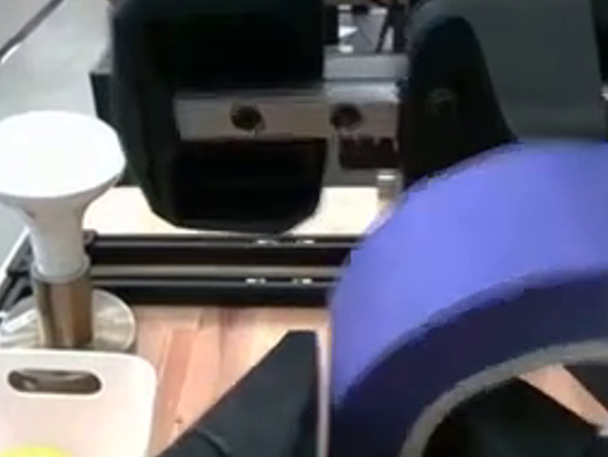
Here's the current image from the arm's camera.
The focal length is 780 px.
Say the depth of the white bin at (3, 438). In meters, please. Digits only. 0.469
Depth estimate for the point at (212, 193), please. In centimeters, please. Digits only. 17.9
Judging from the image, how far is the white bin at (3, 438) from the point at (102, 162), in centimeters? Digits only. 18.0
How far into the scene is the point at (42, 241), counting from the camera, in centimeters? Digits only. 50.5
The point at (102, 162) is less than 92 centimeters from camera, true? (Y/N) Y
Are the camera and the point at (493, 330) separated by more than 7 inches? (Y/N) N
